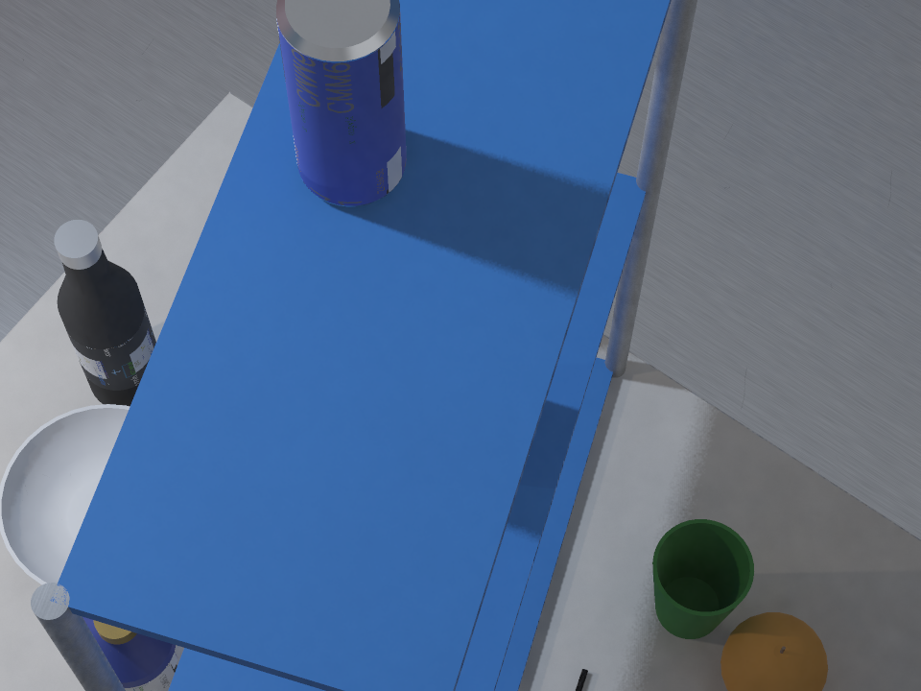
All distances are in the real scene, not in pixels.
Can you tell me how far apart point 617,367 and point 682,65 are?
0.424m

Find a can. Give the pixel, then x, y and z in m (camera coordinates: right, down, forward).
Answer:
(345, 96), at (-0.050, -0.108, 0.845)

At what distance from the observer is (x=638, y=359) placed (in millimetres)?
1552

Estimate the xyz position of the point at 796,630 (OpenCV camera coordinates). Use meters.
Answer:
(0.240, 0.203, 1.391)

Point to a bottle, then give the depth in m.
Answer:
[103,315], 1.393 m

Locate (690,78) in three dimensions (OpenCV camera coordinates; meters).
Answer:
(0.301, -0.350, 2.552)

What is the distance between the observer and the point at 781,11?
2.596 meters

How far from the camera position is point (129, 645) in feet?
4.358

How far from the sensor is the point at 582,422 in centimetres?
151.7

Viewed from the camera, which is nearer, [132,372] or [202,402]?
[202,402]

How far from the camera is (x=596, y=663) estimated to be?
1.447m

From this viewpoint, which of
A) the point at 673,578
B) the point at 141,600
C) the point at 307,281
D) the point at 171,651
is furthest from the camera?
the point at 673,578

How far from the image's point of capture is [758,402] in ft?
7.734

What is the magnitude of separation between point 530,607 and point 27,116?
4.356 ft

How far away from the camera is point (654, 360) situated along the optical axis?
7.810 feet

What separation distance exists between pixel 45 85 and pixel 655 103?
1.528 m

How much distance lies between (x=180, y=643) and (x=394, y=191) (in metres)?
0.242

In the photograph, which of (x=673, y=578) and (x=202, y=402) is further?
(x=673, y=578)

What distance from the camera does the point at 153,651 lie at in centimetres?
134.1
